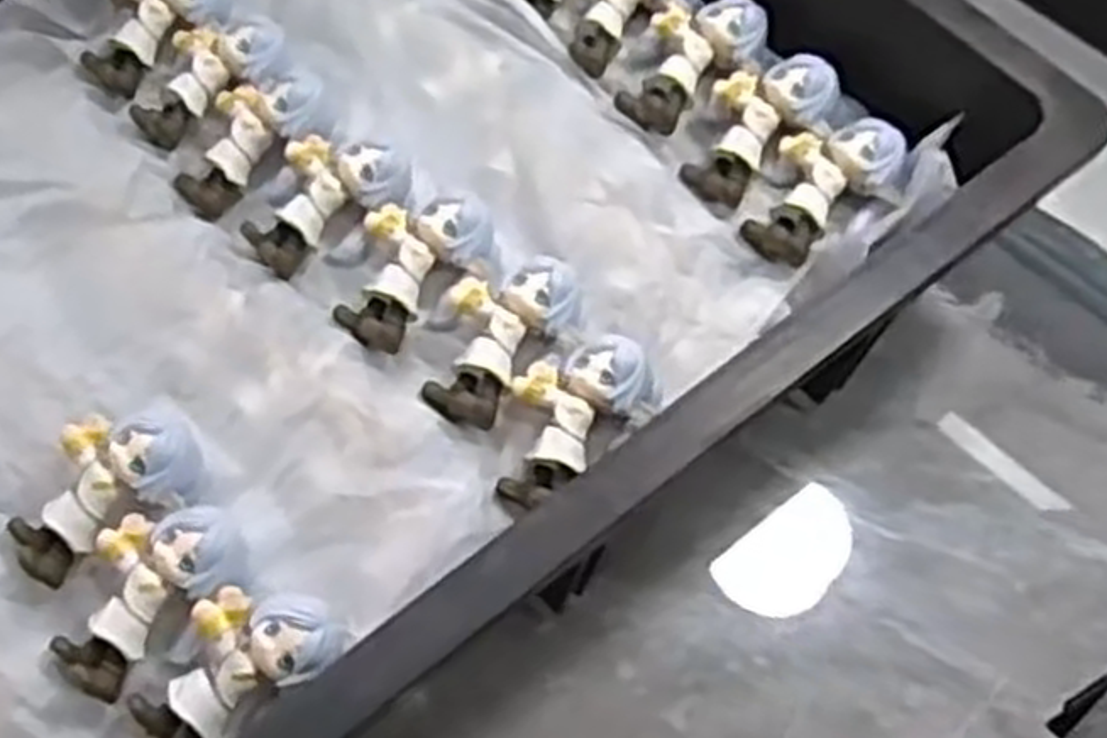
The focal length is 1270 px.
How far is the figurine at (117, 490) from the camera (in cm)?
39.8
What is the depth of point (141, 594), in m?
0.369
